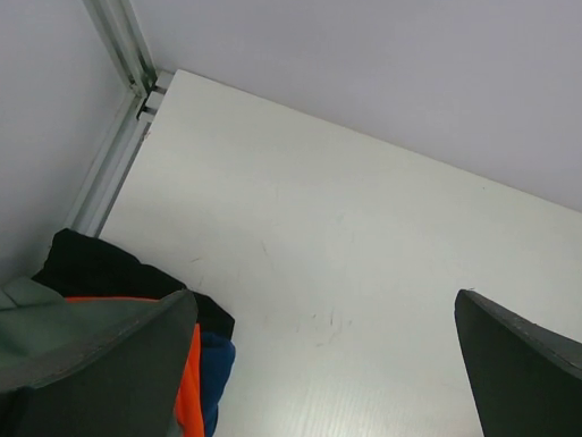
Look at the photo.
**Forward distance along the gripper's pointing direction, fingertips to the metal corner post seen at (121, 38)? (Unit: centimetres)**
That'd be 37.4 cm.

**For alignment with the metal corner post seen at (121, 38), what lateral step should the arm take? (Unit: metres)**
0.212 m to the left.

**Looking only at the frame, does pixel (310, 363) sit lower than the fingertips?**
Yes.

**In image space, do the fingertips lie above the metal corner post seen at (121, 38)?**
No.

